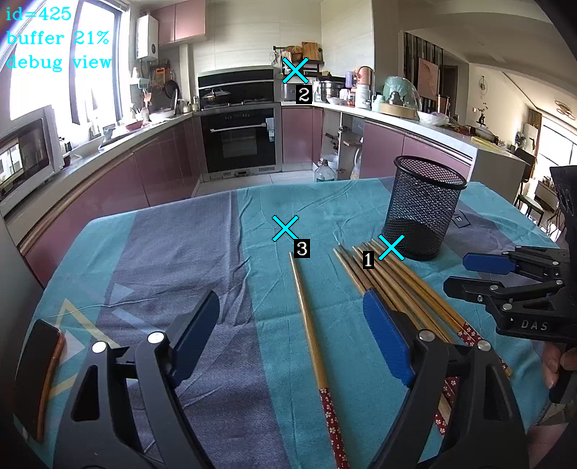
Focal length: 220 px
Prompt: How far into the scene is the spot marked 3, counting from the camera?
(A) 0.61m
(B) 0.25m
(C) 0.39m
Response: (B)

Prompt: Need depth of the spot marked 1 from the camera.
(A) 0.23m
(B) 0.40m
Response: (A)

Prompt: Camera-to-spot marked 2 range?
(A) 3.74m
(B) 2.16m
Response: (B)

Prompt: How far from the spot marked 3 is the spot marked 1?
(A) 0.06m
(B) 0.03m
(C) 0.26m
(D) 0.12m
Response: (D)

